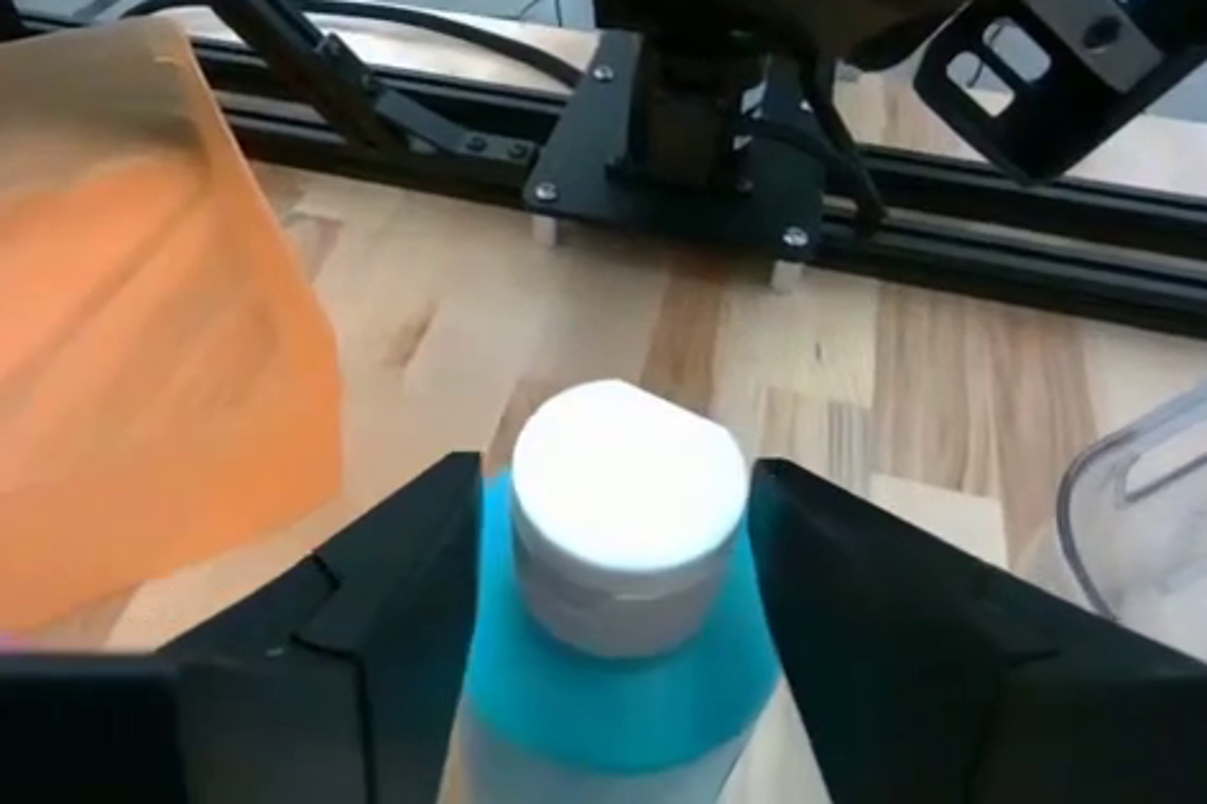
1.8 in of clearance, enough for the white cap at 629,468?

yes

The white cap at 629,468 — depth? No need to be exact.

about 4 in

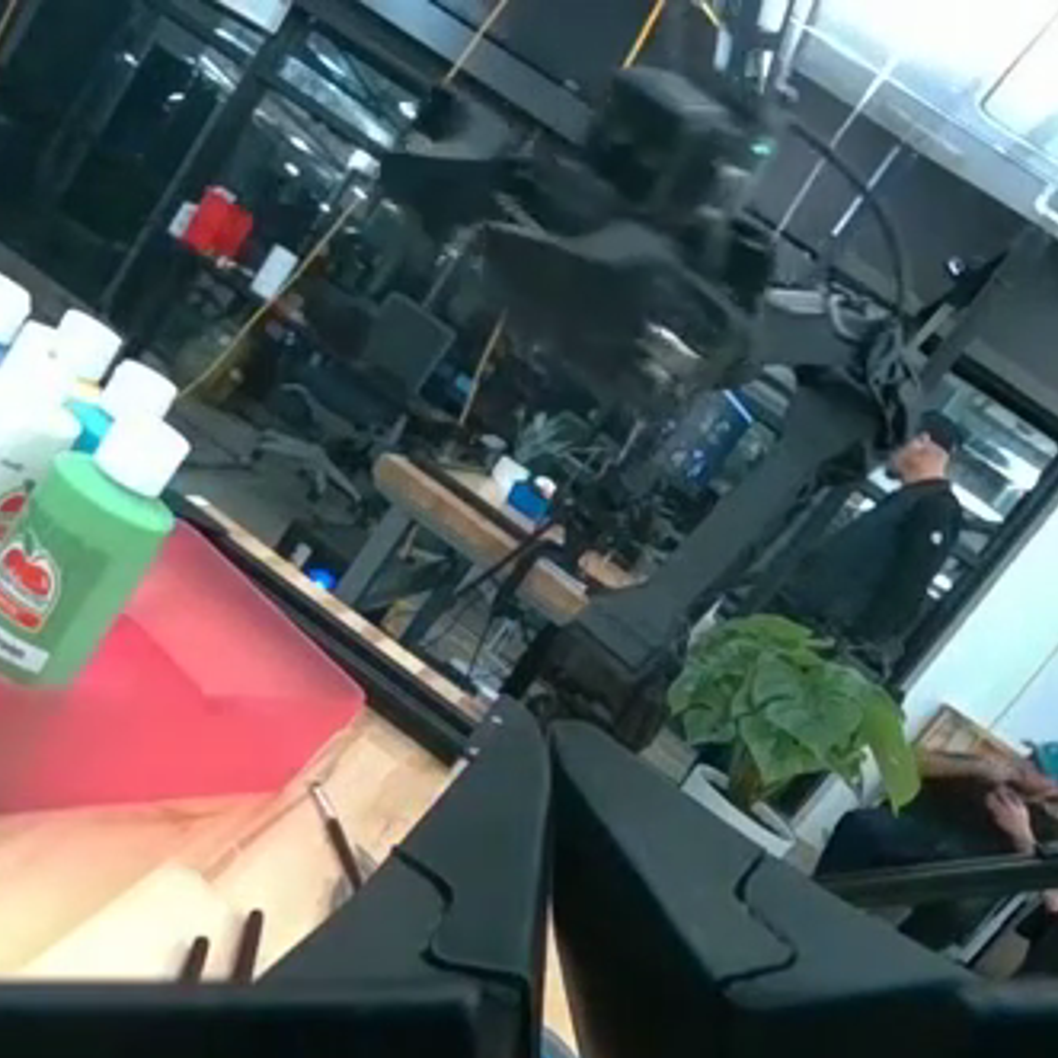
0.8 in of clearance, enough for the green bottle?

no

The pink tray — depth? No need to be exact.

about 18 in

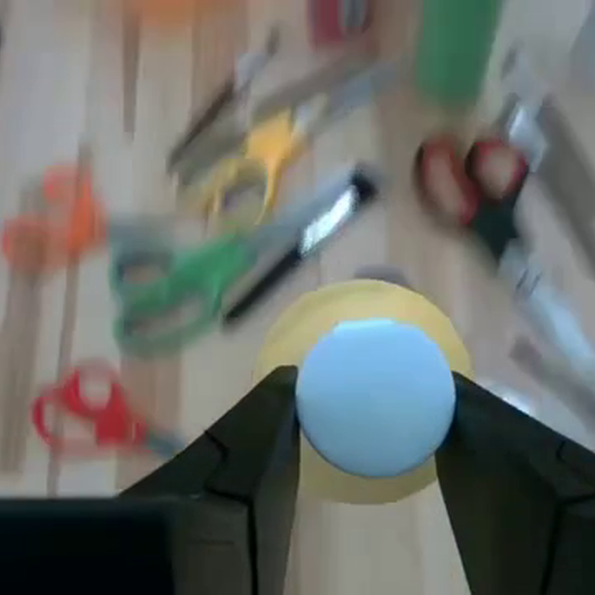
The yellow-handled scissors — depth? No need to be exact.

about 15 in

